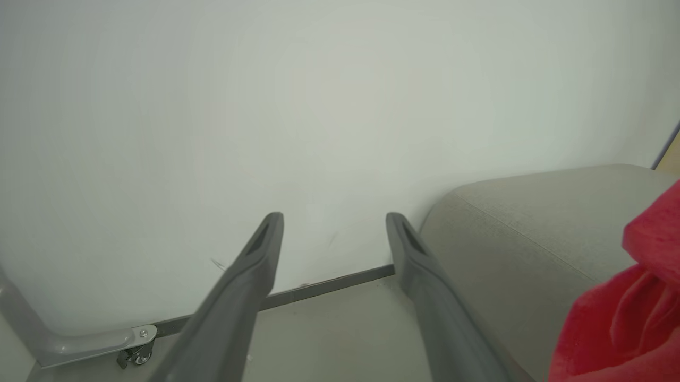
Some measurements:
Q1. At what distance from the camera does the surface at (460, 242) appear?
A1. 0.588 m, roughly.

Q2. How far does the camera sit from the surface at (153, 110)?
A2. 0.394 m, roughly.

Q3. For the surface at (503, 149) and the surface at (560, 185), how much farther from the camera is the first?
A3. My estimate is 0.113 m.

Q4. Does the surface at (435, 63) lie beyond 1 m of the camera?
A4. Nope

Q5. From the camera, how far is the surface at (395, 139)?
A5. Looks like 0.589 m.

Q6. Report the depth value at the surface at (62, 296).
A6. Close to 0.449 m.

